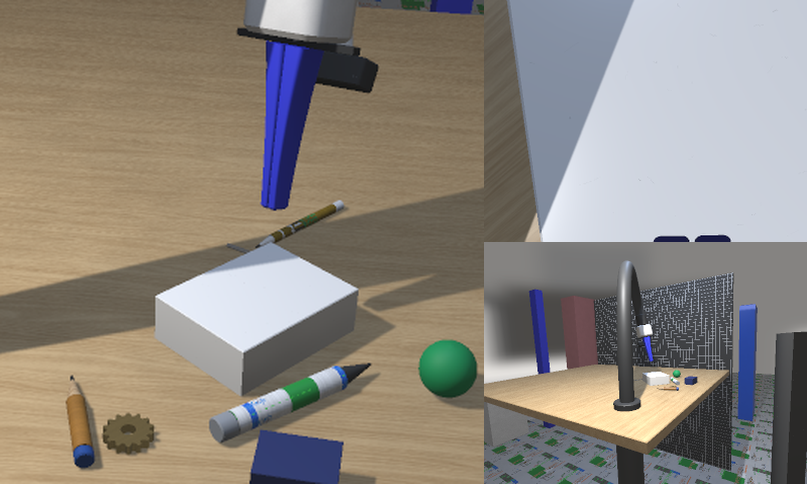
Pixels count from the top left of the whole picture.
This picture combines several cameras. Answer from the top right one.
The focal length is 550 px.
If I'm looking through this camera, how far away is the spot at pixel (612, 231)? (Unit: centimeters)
Maybe 17.7 cm.
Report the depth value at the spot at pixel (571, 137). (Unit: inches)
Looks like 6.3 in.
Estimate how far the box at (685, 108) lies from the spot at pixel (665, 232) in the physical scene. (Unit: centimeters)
I get 4.6 cm.
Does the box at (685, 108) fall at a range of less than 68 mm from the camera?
No.
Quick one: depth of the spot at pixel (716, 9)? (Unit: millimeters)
Close to 143 mm.
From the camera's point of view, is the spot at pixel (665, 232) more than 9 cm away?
Yes.
